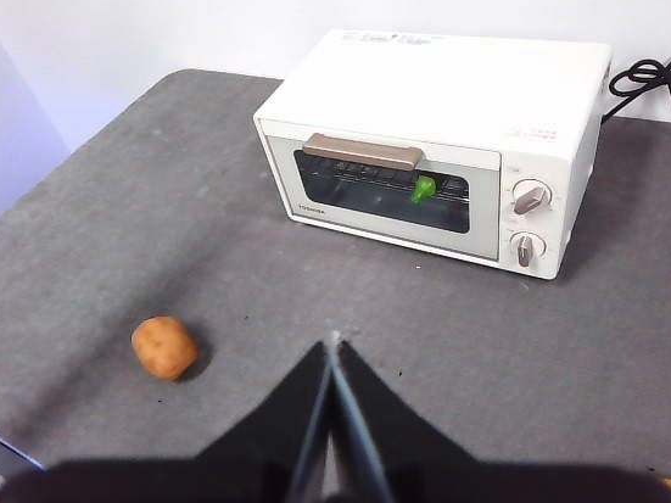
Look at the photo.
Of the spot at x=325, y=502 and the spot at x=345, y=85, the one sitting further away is the spot at x=345, y=85.
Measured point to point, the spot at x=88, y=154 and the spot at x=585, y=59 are 0.850 meters apart.
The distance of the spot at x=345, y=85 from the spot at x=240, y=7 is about 0.490 meters.
